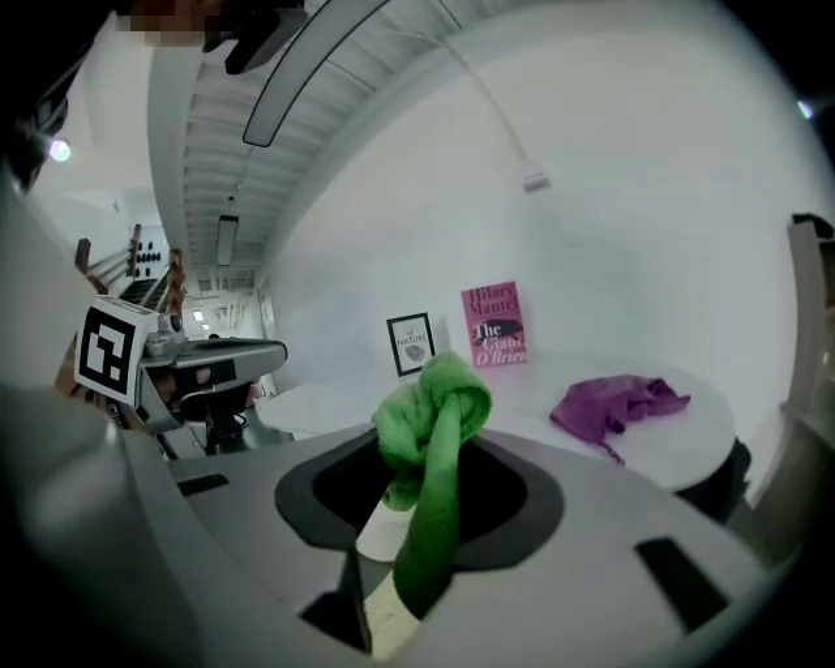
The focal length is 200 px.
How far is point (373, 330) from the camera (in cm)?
101.1
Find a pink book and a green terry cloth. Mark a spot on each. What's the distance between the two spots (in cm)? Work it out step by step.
Pink book: at (491, 309), depth ≈ 53.4 cm
Green terry cloth: at (433, 405), depth ≈ 9.4 cm
Gap in the image plane ≈ 21.4 cm
Depth gap = 53.4 − 9.4 = 44.0 cm
Straight-line distance = √(gap in the image plane² + depth gap²) = √(21.4² + 44.0²) = 48.9 cm
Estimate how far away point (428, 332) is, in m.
0.690
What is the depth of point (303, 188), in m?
1.399
